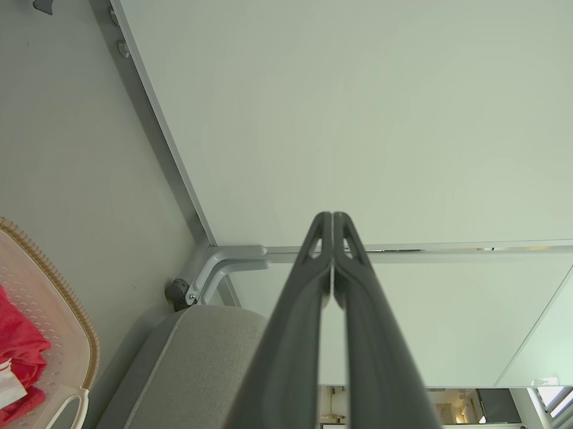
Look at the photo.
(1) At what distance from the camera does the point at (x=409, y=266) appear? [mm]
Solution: ~906 millimetres.
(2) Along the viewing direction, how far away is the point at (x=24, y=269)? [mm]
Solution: ~383 millimetres.
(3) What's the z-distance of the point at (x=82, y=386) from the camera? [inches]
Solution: ~16.8 inches.
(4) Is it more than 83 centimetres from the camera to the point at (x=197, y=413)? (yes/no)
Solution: No.
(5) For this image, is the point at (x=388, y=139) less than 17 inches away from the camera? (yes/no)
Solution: No.
